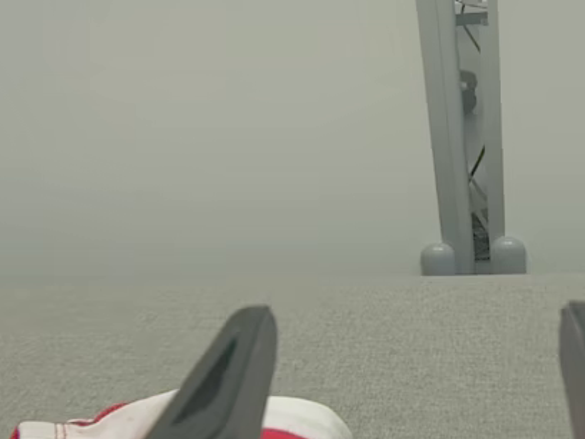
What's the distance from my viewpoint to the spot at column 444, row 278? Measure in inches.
18.3
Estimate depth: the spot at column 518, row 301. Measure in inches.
16.7
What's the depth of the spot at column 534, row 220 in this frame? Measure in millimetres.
720
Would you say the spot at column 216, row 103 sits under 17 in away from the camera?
No.
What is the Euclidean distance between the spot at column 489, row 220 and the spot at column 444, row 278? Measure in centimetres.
29.4
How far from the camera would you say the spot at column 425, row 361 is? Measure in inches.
14.8
